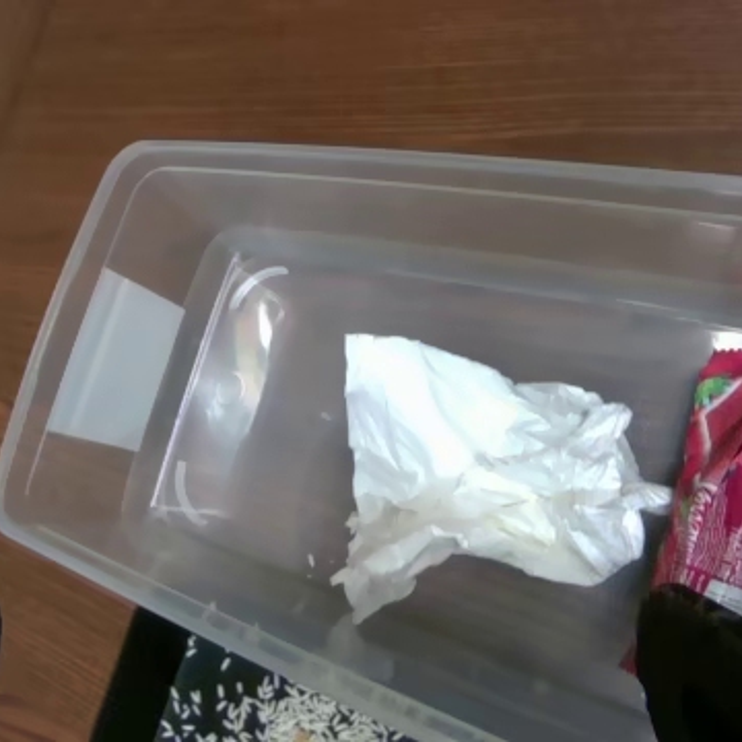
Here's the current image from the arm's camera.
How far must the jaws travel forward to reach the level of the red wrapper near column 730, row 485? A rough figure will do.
Approx. 135 mm
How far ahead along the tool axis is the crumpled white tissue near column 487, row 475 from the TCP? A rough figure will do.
Approx. 156 mm
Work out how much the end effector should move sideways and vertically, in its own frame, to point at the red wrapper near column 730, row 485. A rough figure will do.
Right by 154 mm, down by 75 mm
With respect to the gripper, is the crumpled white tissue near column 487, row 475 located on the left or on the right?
Right
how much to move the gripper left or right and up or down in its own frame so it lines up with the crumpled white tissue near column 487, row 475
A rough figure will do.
Right by 68 mm, down by 85 mm
